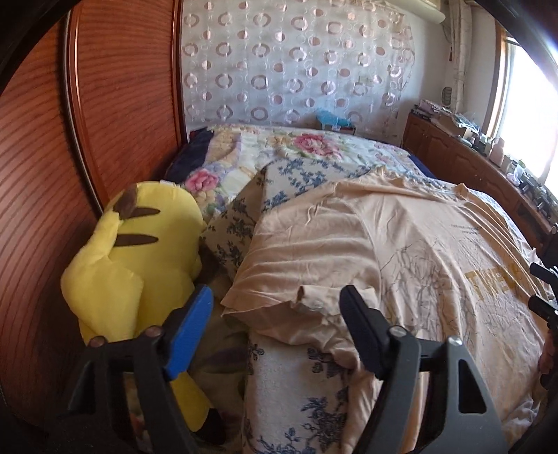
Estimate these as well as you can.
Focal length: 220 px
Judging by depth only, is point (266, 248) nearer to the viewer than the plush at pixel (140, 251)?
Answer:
Yes.
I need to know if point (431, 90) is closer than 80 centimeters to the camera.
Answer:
No.
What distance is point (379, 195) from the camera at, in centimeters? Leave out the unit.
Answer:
28.5
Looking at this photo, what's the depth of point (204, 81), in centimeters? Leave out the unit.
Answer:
147.5
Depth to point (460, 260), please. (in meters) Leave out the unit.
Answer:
0.208
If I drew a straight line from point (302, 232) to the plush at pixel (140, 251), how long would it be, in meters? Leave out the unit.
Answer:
0.261
